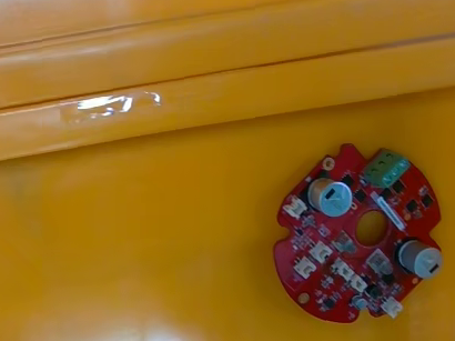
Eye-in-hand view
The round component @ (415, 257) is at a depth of 0.213 meters.
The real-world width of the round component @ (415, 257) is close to 0.020 meters.
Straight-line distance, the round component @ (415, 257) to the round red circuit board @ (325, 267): 0.044 meters.
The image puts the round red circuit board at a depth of 0.221 meters.
